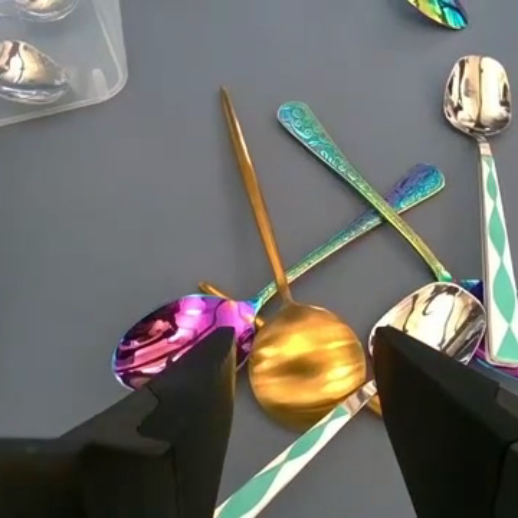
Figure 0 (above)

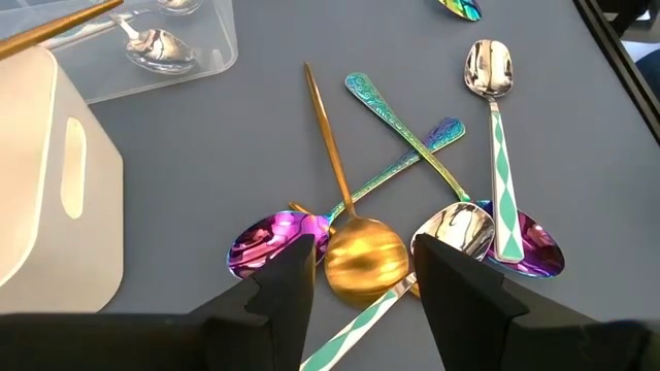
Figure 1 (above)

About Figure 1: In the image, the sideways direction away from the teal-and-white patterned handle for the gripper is left.
